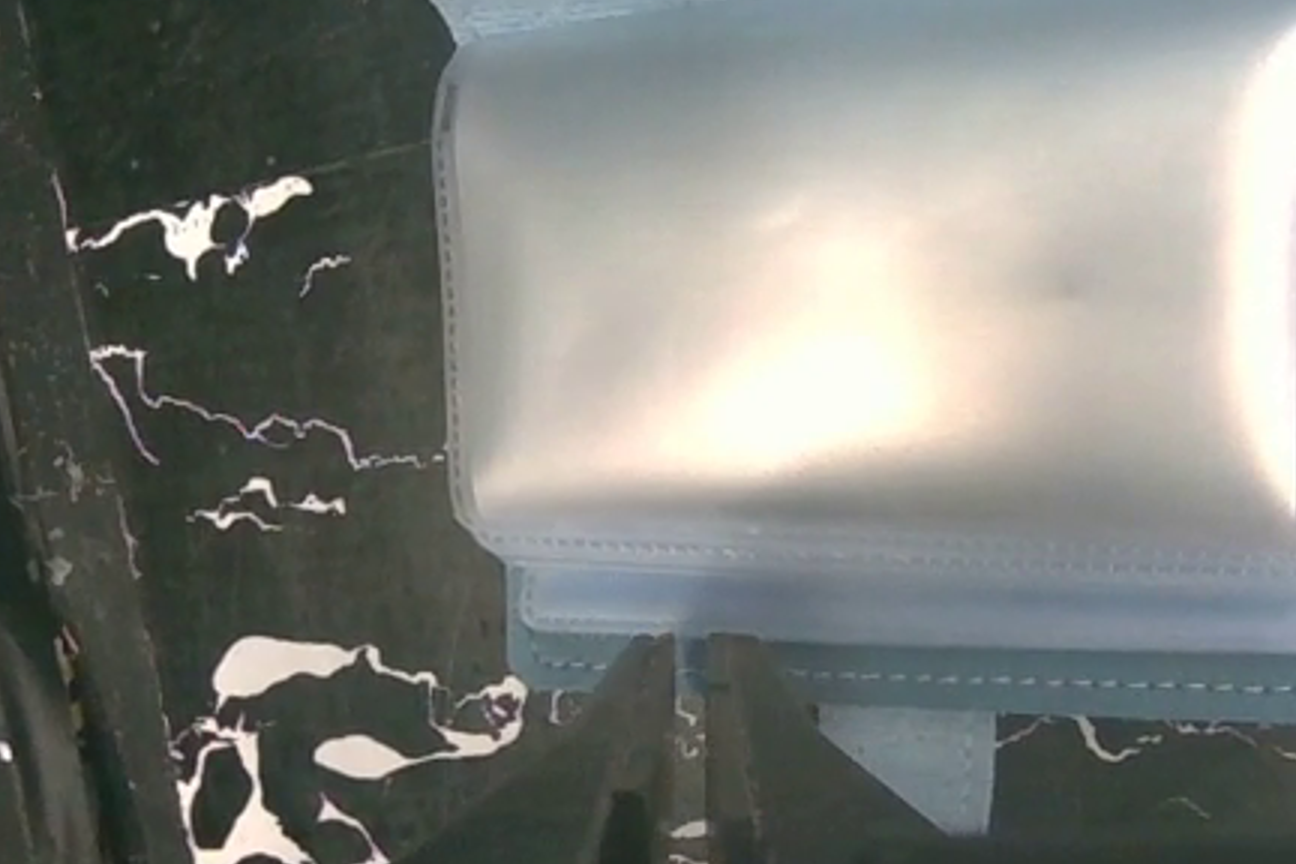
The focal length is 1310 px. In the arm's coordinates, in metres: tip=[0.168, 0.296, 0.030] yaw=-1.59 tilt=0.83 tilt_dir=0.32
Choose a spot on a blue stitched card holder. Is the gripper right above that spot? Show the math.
Blue stitched card holder: pixel (919, 196)
Spot straight below the gripper: (731, 631)
Offset right in the picture ≈ 0.026 m
Offset up in the picture ≈ 0.052 m
Picture right, in the arm's axes = (cos(yaw), sin(yaw)) = (cos(-1.59), sin(-1.59)) = (-0.019, -1.000)
Picture up, in the arm's axes = (-sin(yaw), cos(yaw)) = (1.000, -0.019)
Move = offset right × picture right + offset up × picture up = 0.026 × (-0.019, -1.000) + 0.052 × (1.000, -0.019) = (0.052, -0.027) m
New position = tip + move = (0.168, 0.296) + (0.052, -0.027) = (0.220, 0.269) m
Length of the move = √(0.052² + (-0.027)²) = 0.059 m
Lined up (within 0.02 m)? 0.059 ≥ 0.02, so no
